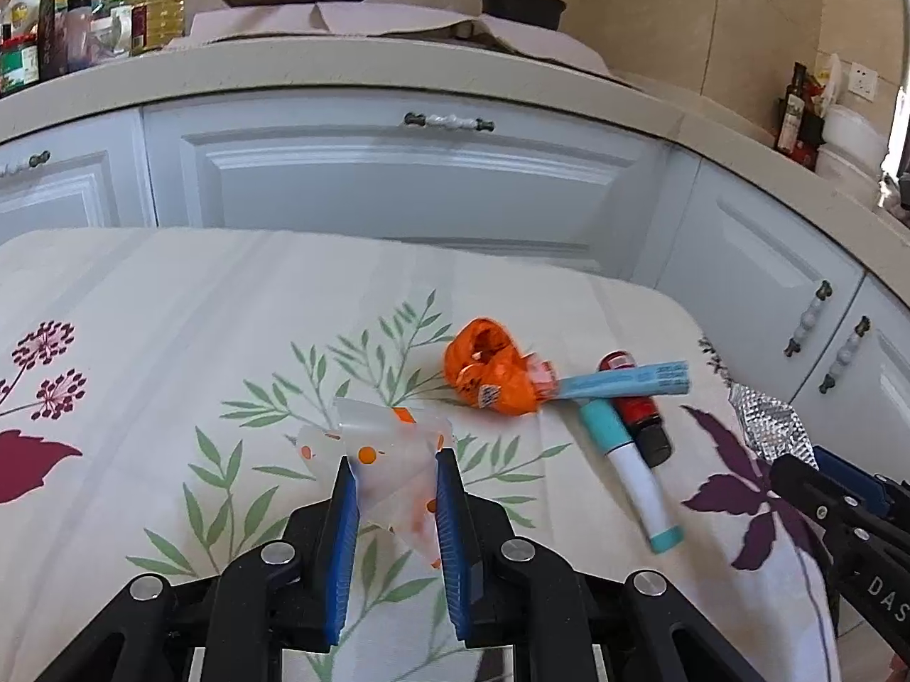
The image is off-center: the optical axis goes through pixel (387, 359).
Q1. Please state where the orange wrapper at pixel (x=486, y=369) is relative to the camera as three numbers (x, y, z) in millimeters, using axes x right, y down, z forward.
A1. 44, 4, 208

